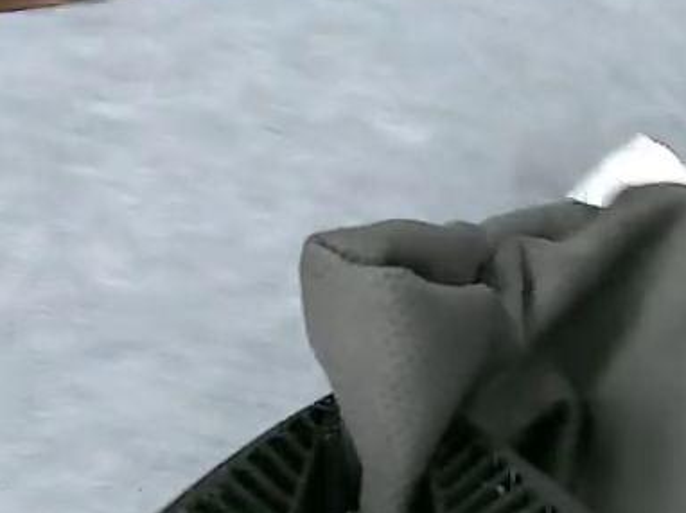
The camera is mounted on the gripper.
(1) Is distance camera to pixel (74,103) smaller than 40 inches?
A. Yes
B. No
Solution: A
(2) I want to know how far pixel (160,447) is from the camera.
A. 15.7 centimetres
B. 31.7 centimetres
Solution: B
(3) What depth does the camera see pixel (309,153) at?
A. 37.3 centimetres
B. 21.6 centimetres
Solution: A
